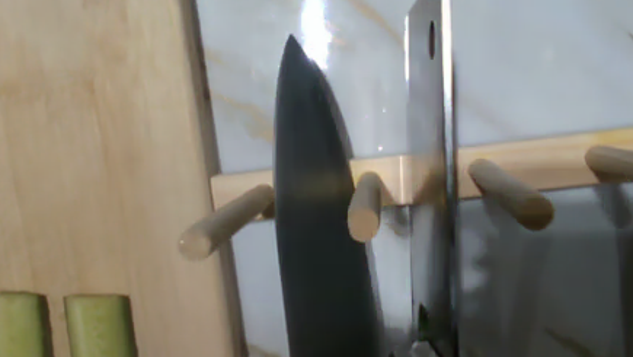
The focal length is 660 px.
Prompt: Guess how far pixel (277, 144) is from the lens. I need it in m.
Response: 0.236 m

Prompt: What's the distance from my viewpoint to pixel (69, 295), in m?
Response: 0.271 m

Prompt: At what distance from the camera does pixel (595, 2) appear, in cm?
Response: 26.0 cm

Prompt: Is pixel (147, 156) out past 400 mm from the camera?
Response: no

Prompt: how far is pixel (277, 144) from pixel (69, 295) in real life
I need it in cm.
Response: 11.2 cm

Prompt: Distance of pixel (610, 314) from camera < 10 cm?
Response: no

